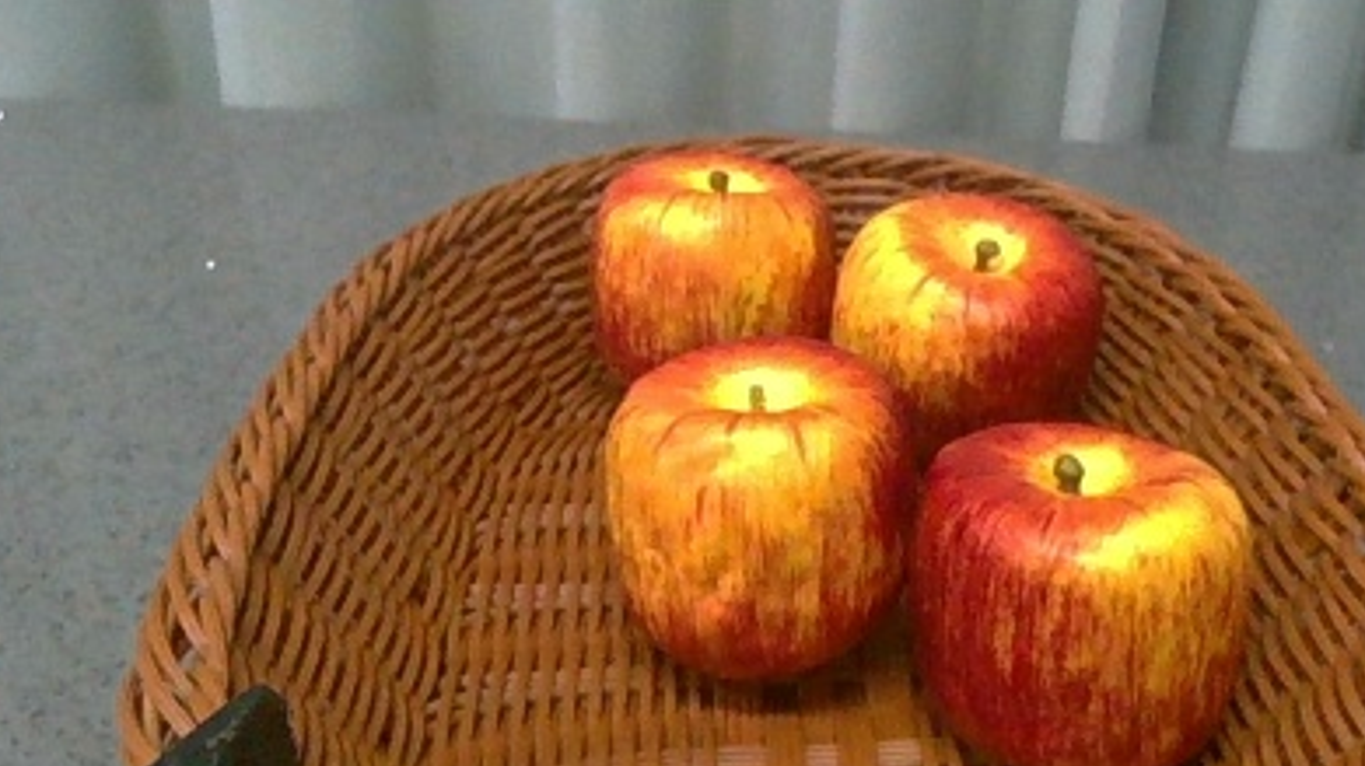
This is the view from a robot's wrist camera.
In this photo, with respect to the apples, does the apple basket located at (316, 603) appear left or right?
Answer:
left
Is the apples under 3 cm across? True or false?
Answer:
false
